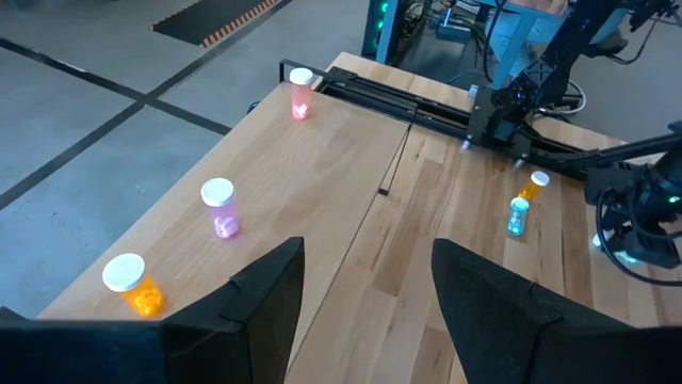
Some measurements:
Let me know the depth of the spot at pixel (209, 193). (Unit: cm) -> 29.0 centimetres or so.
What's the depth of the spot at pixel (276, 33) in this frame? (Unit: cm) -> It's roughly 261.8 centimetres from the lens.
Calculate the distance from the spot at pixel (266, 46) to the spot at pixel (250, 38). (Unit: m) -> roughly 0.155 metres
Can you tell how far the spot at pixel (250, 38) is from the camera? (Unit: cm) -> 253.4 centimetres or so.
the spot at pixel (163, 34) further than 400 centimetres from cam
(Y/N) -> N
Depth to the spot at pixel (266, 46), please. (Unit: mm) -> Roughly 2490 millimetres.
